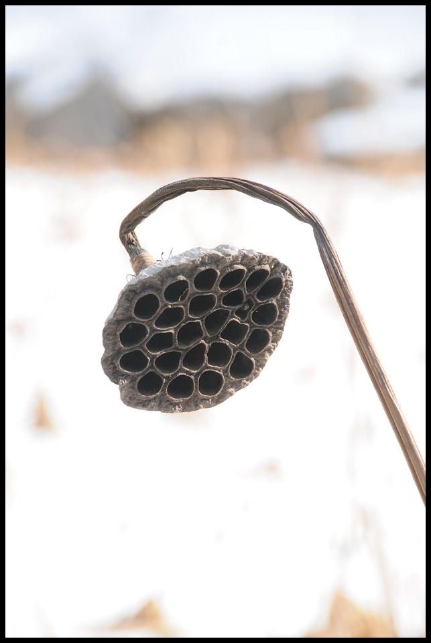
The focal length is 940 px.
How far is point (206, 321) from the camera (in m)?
0.464
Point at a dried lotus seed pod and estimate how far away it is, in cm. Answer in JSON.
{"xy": [196, 328], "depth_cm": 45.9}
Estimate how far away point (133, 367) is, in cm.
45.3
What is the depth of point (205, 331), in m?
0.461
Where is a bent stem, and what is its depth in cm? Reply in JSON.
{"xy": [332, 276], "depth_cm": 44.4}
